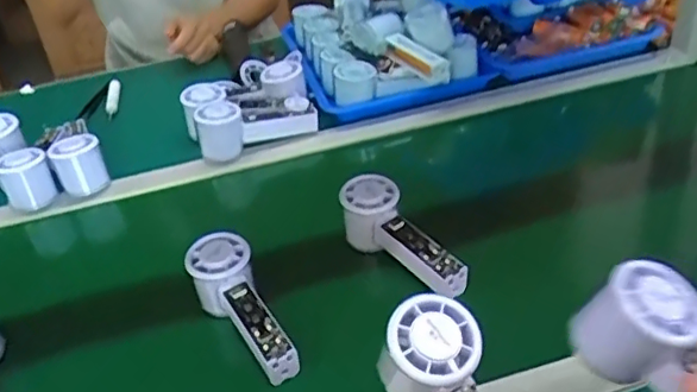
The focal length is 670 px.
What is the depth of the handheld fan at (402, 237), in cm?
62.4
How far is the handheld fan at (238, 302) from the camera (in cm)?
57.6
